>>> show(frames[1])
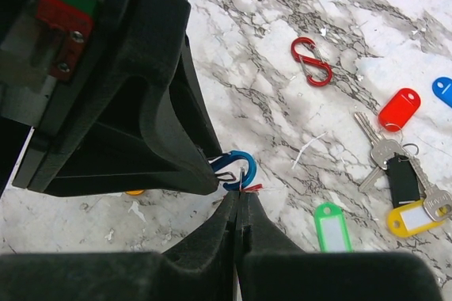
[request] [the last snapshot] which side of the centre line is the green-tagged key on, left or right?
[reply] right
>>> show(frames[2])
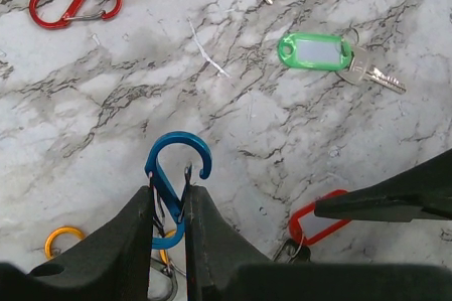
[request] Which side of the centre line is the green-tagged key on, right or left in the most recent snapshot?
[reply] right
